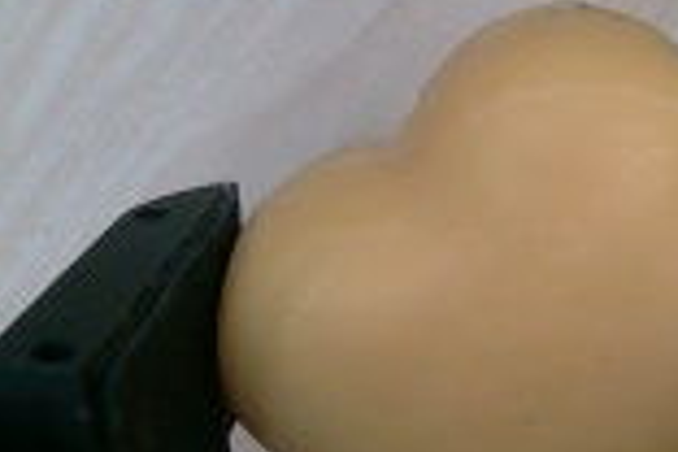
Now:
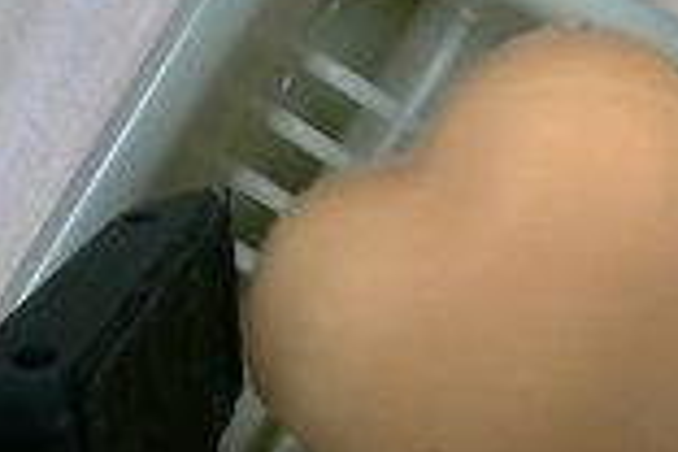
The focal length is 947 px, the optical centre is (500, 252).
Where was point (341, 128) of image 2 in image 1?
out of view
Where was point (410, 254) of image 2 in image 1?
moved
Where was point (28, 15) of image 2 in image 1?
out of view
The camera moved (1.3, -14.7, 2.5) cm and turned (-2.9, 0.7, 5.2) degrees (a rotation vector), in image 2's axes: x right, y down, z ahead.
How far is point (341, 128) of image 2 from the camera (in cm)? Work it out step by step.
Same point in image 1: out of view, so can't triangulate
Depth by eye ≈ 12.3 cm
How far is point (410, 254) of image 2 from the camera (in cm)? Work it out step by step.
Same point in image 1: it moved, so can't triangulate
Depth by eye ≈ 7.1 cm
